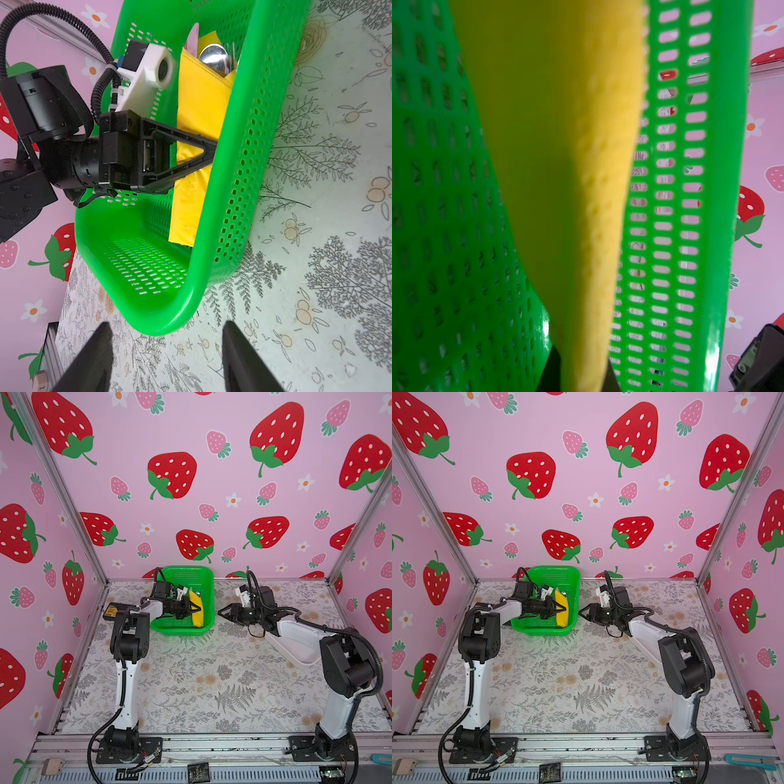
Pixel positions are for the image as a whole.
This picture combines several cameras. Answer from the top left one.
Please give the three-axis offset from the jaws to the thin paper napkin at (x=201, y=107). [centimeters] 3.5 to the right, 6.3 up, 17.1 forward
